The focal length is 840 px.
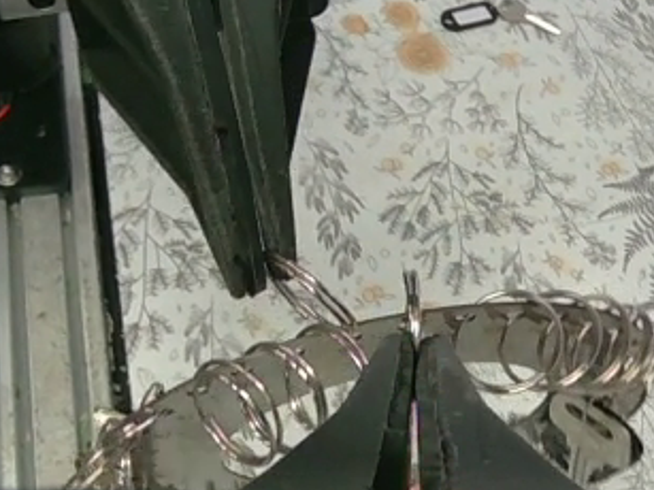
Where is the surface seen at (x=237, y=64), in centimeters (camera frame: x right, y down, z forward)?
(-1.6, -3.2, 15.3)

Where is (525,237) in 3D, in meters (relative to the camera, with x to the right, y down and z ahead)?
(0.133, -0.005, 0.550)

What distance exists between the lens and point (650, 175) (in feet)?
1.922

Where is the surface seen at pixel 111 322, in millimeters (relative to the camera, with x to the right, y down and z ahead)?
(-125, 46, 506)

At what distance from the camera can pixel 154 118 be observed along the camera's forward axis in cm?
18.6

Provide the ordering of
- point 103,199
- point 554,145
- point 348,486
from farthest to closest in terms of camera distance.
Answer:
1. point 554,145
2. point 103,199
3. point 348,486

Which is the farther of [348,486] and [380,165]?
[380,165]

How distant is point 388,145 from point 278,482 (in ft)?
1.656

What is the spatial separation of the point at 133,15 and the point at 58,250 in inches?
15.37

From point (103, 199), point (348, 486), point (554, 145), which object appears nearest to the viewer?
point (348, 486)

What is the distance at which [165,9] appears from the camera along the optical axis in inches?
5.85

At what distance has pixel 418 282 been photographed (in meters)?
0.527

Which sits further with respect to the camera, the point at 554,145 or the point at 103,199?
the point at 554,145

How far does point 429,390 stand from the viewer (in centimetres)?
11.3

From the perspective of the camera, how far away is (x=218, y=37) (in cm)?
15.3

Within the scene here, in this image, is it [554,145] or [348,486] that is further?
[554,145]

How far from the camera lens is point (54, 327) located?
0.493 m

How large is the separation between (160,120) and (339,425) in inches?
4.07

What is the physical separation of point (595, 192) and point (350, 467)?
0.525 m

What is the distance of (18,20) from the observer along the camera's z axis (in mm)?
512

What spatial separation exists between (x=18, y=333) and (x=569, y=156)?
0.378m

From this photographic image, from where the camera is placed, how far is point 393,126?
1.919 ft

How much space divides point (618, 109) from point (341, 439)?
57.6 cm
